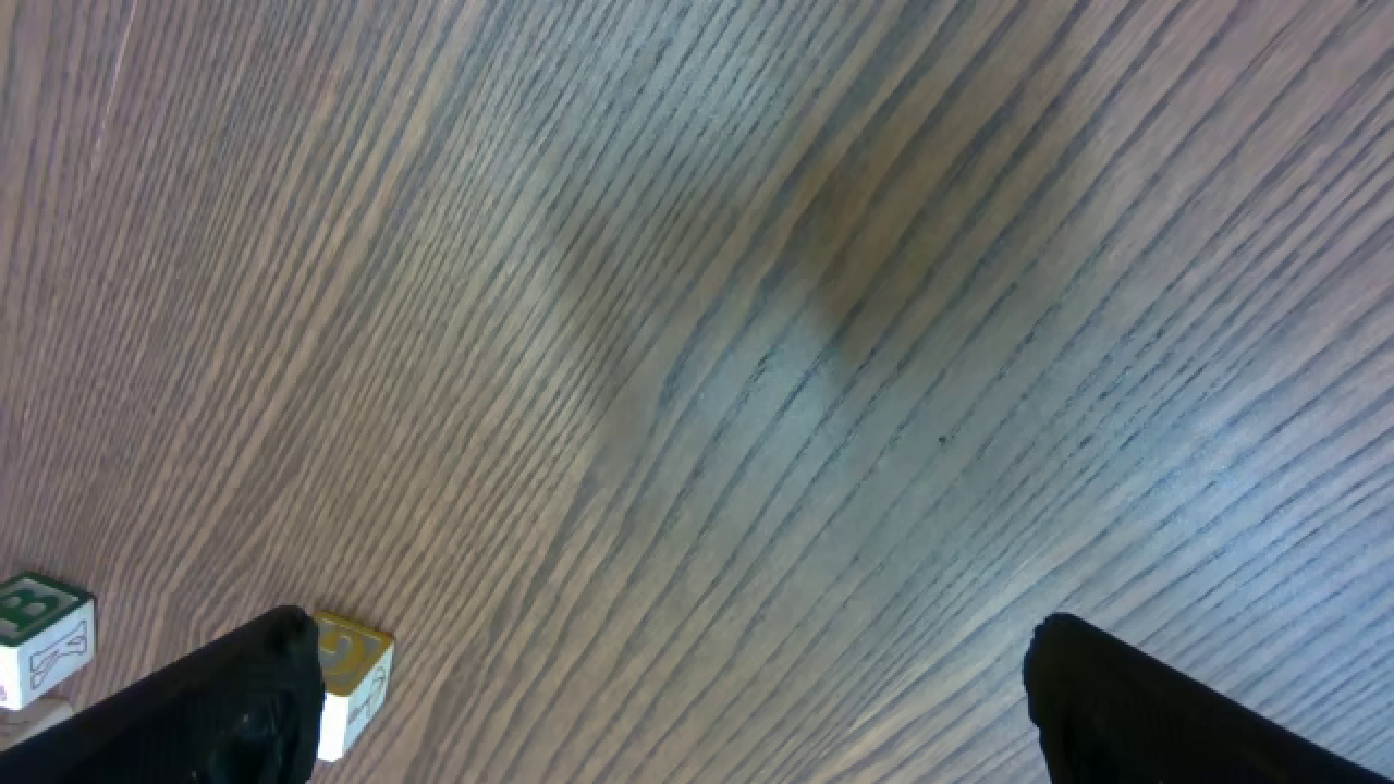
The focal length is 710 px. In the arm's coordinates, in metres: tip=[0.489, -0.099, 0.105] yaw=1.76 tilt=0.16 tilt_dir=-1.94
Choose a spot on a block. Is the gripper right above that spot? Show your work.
Block: pixel (46, 608)
Where the gripper would land: (744, 382)
Gap right in the picture ≈ -0.253 m
Gap up in the picture ≈ -0.099 m
Picture right, in the arm's axes = (cos(yaw), sin(yaw)) = (cos(1.76), sin(1.76)) = (-0.188, 0.982)
Picture up, in the arm's axes = (-sin(yaw), cos(yaw)) = (-0.982, -0.188)
Move = gap right × picture right + gap up × picture up = -0.253 × (-0.188, 0.982) + (-0.099) × (-0.982, -0.188) = (0.145, -0.230) m
New position = tip + move = (0.489, -0.099) + (0.145, -0.230) = (0.634, -0.329) m
Length of the move = √(0.145² + (-0.230)²) = 0.272 m
Lined up (within 0.02 m)? 0.272 ≥ 0.02, so no
